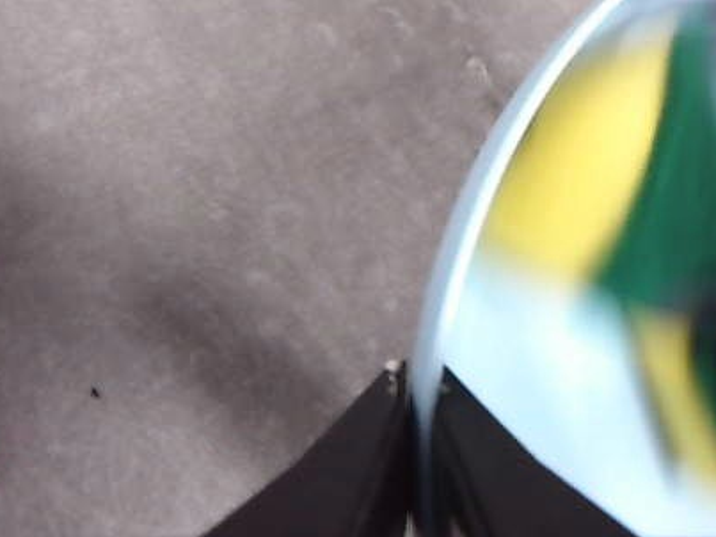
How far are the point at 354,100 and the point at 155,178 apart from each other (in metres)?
0.10

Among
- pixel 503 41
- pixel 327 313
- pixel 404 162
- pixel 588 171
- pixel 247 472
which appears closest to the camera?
pixel 588 171

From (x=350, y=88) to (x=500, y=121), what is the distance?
259 millimetres

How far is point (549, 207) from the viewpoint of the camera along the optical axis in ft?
0.50

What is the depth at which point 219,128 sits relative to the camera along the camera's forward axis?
345mm

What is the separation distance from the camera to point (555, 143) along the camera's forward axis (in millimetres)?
149

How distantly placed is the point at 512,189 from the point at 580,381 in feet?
0.14

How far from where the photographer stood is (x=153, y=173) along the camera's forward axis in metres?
0.33

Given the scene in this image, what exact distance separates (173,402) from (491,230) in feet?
0.62

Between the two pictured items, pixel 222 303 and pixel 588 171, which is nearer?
pixel 588 171

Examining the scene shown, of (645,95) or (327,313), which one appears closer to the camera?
(645,95)

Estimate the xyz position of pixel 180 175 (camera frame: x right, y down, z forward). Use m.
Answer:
(-0.072, -0.038, 0.332)

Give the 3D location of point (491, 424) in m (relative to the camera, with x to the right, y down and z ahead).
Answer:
(0.018, 0.020, 0.106)

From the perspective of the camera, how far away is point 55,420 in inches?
11.34

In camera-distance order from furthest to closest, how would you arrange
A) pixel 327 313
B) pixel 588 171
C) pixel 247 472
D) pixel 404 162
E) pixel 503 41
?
pixel 503 41, pixel 404 162, pixel 327 313, pixel 247 472, pixel 588 171

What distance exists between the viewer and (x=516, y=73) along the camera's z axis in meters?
0.41

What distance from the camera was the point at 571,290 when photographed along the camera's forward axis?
158mm

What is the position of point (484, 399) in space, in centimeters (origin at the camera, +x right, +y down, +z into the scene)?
(2.3, 2.3, 14.5)

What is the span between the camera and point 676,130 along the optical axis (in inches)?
6.52

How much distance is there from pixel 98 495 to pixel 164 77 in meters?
0.17

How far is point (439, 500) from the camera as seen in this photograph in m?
0.11

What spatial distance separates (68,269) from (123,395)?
0.168ft

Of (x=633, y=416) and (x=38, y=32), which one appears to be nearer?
(x=633, y=416)
